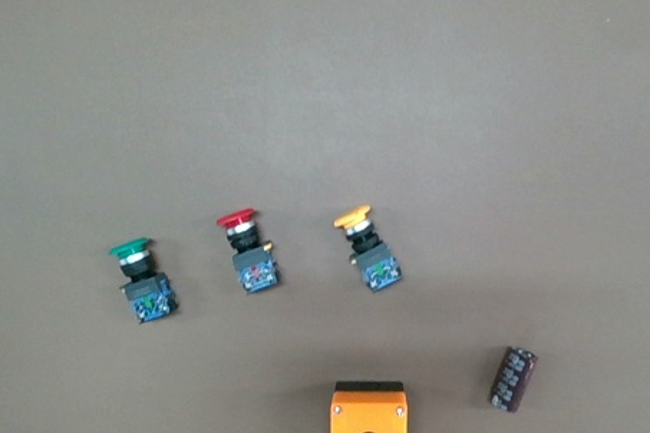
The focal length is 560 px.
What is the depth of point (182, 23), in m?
0.53
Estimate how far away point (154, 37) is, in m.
0.53
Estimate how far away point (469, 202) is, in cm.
56.0
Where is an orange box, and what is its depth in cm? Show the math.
Position in the image: (369, 415)
Edge pixels: (330, 431), (406, 431)
Apparent span = 406 - 330 = 76 px
Real span ~ 7.2 cm
Depth = focal length * real span / apparent span = 560 * 7.2 / 76 = 53.1 cm
